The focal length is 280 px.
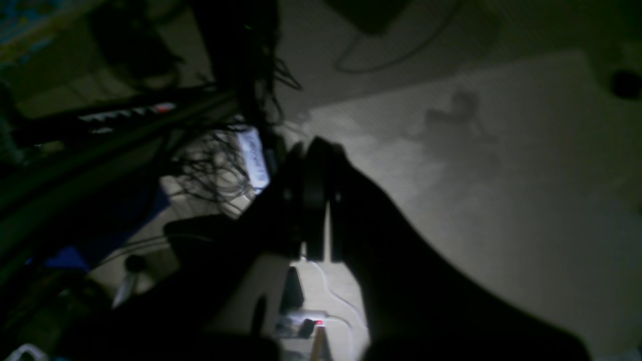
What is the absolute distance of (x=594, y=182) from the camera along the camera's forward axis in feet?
0.966

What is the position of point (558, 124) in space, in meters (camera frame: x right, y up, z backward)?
(0.240, 0.057, -0.273)

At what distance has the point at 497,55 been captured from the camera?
0.254 meters

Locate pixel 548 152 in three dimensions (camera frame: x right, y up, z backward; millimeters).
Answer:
(240, 30, -286)

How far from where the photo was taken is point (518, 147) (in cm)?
28.8

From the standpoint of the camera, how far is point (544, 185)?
0.991ft

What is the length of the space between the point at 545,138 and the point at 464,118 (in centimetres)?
8.7

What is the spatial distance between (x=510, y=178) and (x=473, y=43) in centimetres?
15.1

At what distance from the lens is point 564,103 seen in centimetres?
26.4

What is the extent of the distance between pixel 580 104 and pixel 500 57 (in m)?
0.094

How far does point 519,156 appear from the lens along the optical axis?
0.956 ft

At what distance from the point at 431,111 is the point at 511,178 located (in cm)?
12.2

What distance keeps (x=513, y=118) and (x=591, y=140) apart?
84 millimetres

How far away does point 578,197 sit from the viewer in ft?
0.999

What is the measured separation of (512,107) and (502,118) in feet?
0.043

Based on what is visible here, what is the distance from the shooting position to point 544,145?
0.929ft

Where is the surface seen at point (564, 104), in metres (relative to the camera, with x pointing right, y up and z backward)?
(0.238, 0.075, -0.265)

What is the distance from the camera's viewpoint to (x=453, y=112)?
0.917 ft
